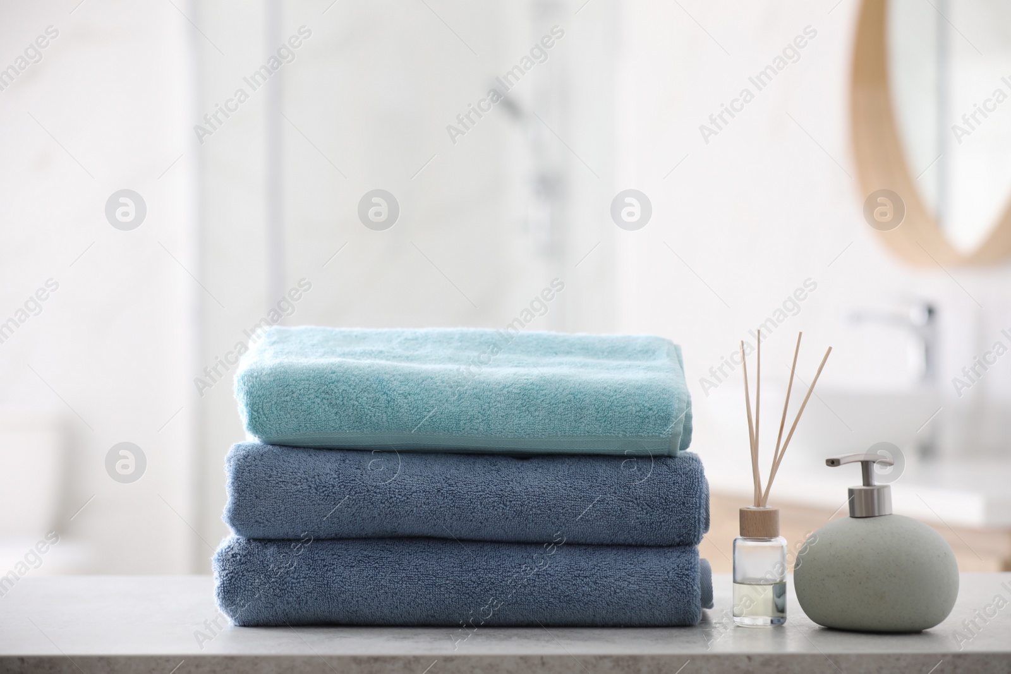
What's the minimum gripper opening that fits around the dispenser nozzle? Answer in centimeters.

5 centimetres.

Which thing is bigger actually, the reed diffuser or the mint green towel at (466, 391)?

The mint green towel.

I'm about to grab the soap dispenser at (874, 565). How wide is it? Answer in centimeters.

10 centimetres.

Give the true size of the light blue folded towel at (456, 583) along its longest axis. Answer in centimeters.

34 centimetres.

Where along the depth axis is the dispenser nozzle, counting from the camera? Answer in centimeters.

95 centimetres.

